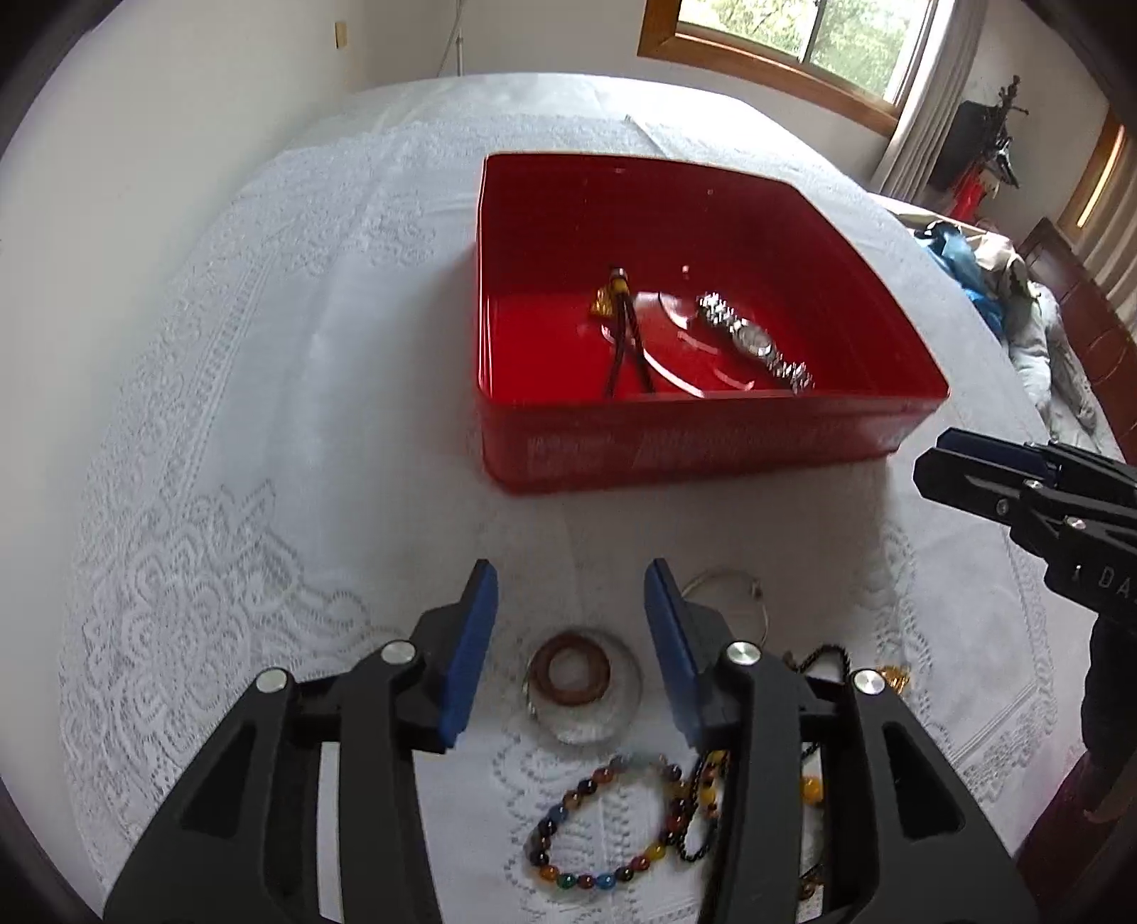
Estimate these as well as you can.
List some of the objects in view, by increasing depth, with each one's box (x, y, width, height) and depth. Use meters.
brown ring: [529, 632, 81, 75], 0.163 m
silver wristwatch: [696, 293, 117, 100], 0.248 m
red plastic box: [477, 154, 471, 338], 0.286 m

